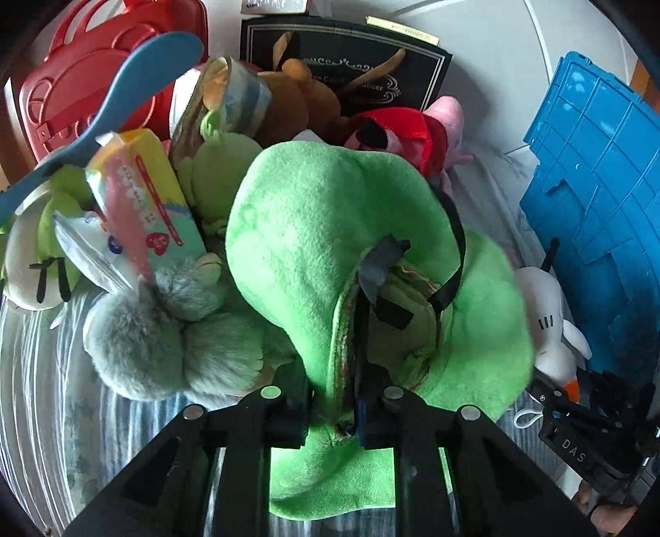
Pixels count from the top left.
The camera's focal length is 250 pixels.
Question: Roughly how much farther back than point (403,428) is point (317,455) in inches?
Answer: 1.0 in

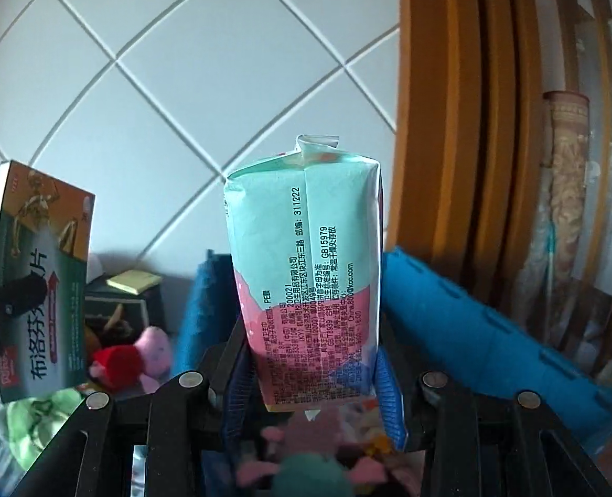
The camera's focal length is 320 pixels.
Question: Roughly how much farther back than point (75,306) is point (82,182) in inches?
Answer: 19.6 in

